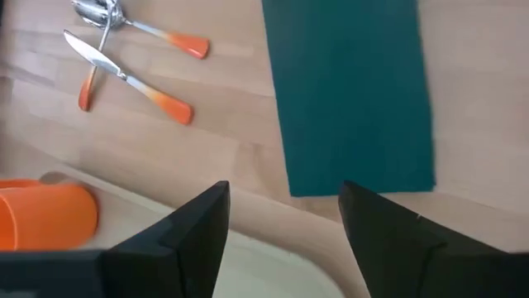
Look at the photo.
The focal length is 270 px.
Euclidean distance to the orange-handled utensil at (178, 110) from fingertips	8.8 inches.
left or right the spoon at (199, 45)	Left.
Aim at the spoon at (199, 45) image vertical direction	Up.
TCP to the spoon at (199, 45) along tool axis	8.4 inches.
